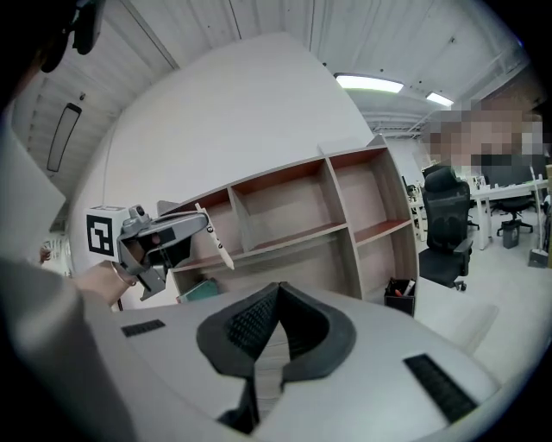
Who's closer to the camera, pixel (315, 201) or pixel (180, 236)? pixel (180, 236)
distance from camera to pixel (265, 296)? 8.5 cm
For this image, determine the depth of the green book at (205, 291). 41.6 cm
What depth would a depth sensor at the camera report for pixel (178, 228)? 15.5 cm
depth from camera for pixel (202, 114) 52.4 cm
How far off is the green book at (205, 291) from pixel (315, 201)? 54.1 cm
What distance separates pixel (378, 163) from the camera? 42.2 cm
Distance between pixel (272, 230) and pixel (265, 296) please 40.3 cm
